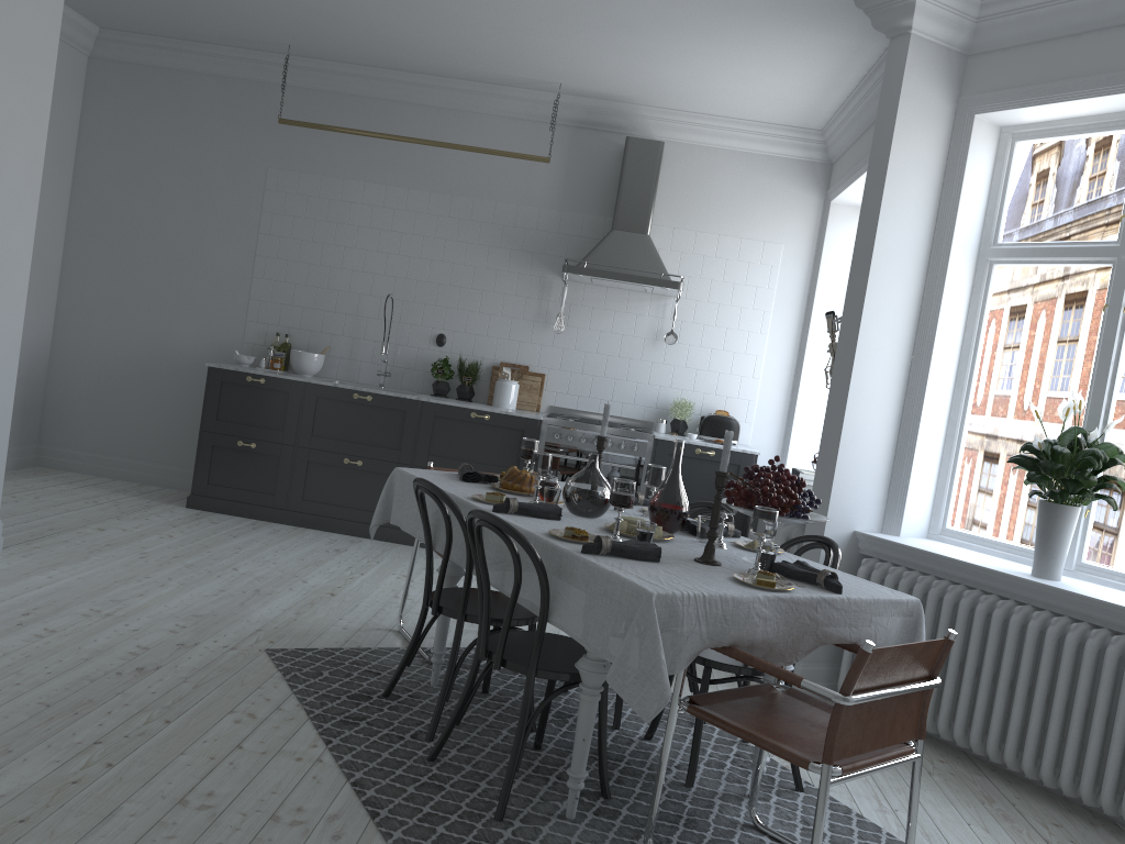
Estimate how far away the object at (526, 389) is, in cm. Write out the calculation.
Edges: (489, 382), (543, 390)
Real size ≈ 40.5 cm
Size in pixels = √((543 - 489)² + (390 - 382)²) = 55 px
Focal length ≈ 970 px
Distance from the camera = focal length · real size / size in pixels = 970 · 40.5 / 55 = 714.3 cm
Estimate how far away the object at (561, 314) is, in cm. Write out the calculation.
Edges: (564, 282), (560, 333)
Real size ≈ 37.6 cm
Size in pixels = √((564 - 560)² + (333 - 282)²) = 51 px
Distance from the camera = focal length · real size / size in pixels = 970 · 37.6 / 51 = 715.1 cm
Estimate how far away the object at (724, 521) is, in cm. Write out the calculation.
Edges: (722, 493), (719, 549)
Real size ≈ 20.0 cm
Size in pixels = √((722 - 719)² + (549 - 493)²) = 56 px
Distance from the camera = focal length · real size / size in pixels = 970 · 20.0 / 56 = 346.4 cm
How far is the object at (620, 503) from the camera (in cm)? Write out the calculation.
Edges: (625, 477), (616, 540)
Real size ≈ 20.9 cm
Size in pixels = √((625 - 616)² + (540 - 477)²) = 64 px
Distance from the camera = focal length · real size / size in pixels = 970 · 20.9 / 64 = 316.8 cm
